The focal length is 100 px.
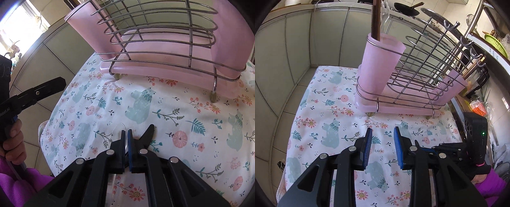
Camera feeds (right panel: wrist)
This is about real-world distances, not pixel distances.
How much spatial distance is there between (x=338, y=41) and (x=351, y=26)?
0.654ft

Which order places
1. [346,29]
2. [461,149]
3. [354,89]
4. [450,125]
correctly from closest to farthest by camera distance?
1. [461,149]
2. [354,89]
3. [450,125]
4. [346,29]

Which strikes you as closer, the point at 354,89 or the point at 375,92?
the point at 375,92

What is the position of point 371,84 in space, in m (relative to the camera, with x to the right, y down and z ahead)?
(-0.021, -0.037, 0.177)

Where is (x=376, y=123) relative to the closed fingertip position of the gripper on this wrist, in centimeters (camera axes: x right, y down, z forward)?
(-1.5, 0.7, 9.2)

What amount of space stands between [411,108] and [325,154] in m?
0.218

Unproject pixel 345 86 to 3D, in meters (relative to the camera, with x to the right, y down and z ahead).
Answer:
(-0.104, -0.053, 0.257)

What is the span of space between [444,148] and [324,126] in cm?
25.7

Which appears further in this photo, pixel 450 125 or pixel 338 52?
pixel 338 52

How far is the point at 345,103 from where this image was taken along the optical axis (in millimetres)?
228

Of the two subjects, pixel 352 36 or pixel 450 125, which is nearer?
pixel 450 125

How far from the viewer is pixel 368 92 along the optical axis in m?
0.192

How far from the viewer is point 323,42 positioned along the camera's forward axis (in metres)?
0.693

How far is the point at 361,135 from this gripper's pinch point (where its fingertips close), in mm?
84

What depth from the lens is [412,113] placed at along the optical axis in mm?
248

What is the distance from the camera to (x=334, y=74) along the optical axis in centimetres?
26.6

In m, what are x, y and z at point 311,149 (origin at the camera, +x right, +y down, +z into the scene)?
(-0.134, 0.085, 0.136)

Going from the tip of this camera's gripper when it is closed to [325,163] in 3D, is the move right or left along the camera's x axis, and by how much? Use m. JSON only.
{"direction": "left", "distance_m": 0.043}

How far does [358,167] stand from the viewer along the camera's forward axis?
0.065m

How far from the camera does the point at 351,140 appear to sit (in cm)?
18.2

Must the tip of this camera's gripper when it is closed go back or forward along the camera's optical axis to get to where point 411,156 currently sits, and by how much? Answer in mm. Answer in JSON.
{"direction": "back", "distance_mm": 57}

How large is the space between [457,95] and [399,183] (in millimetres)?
554

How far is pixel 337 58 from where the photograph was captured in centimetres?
88.2

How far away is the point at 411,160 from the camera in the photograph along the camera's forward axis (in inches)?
2.71

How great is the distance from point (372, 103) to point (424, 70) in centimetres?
109.8

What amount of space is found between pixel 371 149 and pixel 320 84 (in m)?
0.212

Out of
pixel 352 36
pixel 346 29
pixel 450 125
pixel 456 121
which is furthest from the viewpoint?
pixel 352 36
